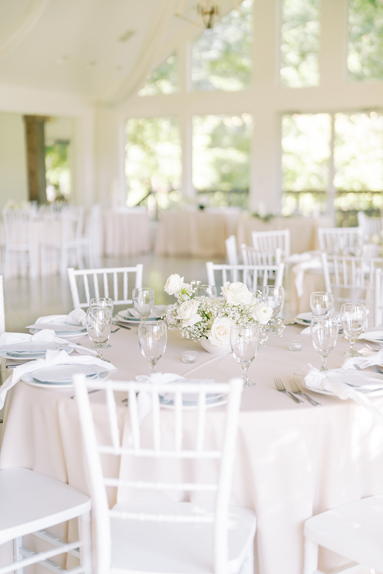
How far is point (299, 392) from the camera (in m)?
1.82
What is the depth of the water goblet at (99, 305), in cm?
232.6
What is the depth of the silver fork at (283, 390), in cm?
183.9
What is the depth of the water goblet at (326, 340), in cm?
196.7
